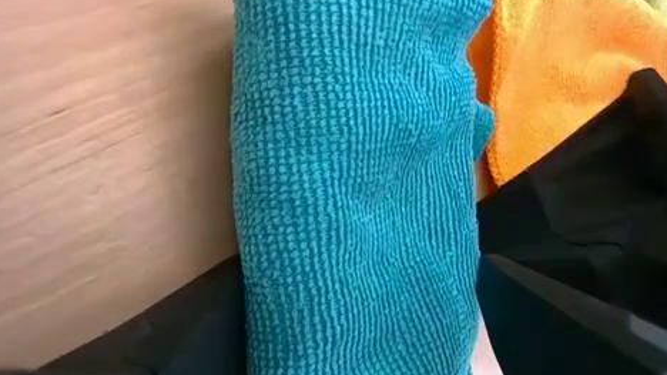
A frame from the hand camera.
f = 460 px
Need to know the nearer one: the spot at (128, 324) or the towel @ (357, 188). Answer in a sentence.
Comparing the spot at (128, 324) and the towel @ (357, 188), the smaller distance from the camera belongs to the spot at (128, 324).
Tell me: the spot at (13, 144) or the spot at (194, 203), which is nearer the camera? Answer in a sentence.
For the spot at (13, 144) versus the spot at (194, 203), closer to the camera is the spot at (13, 144).
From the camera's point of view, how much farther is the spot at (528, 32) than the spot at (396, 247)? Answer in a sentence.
The spot at (528, 32) is farther from the camera than the spot at (396, 247) by 7.5 cm.
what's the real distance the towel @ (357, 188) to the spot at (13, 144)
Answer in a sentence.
The distance from the towel @ (357, 188) to the spot at (13, 144) is 6.0 cm.
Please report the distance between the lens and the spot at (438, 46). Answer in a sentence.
In camera coordinates, the spot at (438, 46) has a depth of 10.7 cm.
